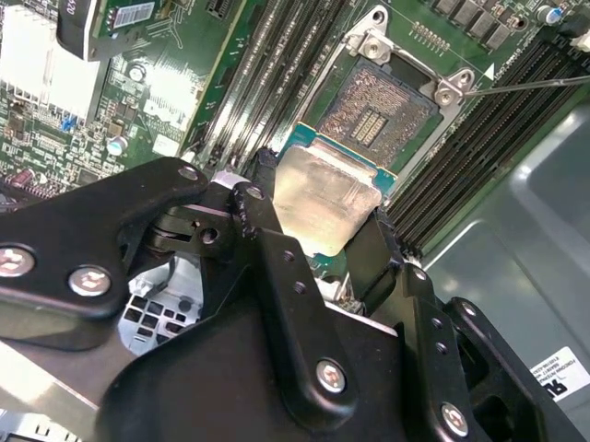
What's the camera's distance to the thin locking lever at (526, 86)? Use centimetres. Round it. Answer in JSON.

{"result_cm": 18}

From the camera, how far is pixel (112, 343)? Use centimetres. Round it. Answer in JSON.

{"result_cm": 6}

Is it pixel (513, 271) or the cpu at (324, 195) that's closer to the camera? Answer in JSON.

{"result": "cpu at (324, 195)"}

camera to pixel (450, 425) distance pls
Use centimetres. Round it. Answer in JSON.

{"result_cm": 6}

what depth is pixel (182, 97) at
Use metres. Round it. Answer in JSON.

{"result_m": 0.20}

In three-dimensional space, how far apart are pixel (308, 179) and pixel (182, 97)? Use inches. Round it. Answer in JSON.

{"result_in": 4}

